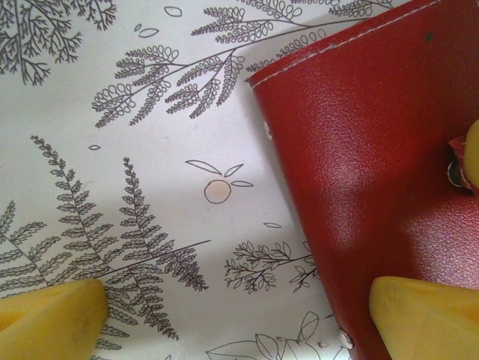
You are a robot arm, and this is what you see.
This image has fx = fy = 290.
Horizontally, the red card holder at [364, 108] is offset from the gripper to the right.
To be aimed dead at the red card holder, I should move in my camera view up.
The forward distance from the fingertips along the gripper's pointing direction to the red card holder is 1.1 centimeters.
